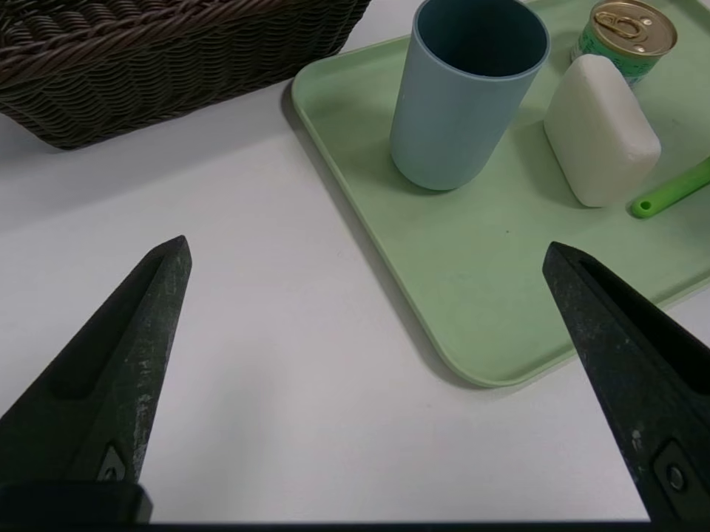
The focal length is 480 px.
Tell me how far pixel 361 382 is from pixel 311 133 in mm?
172

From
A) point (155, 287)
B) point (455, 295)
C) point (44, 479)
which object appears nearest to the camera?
point (44, 479)

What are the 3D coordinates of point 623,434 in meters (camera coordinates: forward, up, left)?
(0.094, -0.033, -0.052)

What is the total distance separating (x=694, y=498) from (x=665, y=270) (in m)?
0.286

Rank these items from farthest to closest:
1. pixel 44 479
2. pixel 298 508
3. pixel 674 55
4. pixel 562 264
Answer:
pixel 674 55
pixel 298 508
pixel 562 264
pixel 44 479

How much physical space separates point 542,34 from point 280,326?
8.29 inches

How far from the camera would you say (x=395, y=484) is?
0.244 m

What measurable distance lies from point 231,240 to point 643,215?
27.5 centimetres

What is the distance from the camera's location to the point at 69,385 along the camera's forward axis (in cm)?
7.3

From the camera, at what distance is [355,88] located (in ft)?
1.197

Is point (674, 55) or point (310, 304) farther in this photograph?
point (674, 55)

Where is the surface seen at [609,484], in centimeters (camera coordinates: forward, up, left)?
(25.5, -11.5, -13.3)

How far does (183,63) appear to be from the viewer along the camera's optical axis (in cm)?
28.9

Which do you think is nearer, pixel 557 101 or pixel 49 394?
pixel 49 394

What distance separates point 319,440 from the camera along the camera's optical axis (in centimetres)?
25.0

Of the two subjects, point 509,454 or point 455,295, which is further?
point 455,295

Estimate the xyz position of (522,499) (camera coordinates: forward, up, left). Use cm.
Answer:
(24.7, -12.0, -8.6)

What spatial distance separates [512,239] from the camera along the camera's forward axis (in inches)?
12.47

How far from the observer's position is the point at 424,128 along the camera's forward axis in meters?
0.277

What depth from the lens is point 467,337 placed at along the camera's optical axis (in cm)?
28.2

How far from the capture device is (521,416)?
267 millimetres

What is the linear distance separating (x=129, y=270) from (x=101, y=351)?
0.733ft

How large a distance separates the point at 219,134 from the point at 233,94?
0.036 metres
